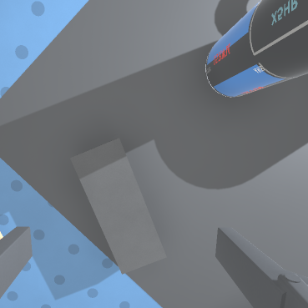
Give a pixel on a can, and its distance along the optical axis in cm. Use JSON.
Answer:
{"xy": [291, 28], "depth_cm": 13.1}

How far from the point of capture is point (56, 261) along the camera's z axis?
226mm

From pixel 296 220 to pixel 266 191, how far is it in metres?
0.047

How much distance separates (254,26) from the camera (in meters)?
0.158

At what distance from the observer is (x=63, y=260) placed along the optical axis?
22.7cm

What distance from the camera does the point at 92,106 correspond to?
222 millimetres

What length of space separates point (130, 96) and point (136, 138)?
1.51 inches

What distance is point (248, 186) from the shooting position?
0.252 m

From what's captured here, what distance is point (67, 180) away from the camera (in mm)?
222

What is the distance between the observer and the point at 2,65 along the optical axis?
8.17 inches

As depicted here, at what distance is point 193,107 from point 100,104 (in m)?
0.086

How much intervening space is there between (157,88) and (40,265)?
0.211 m

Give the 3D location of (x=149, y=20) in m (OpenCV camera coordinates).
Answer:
(-0.007, -0.115, 0.226)

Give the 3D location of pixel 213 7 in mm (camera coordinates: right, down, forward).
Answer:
(49, -125, 234)

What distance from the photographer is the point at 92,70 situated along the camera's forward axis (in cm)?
22.0
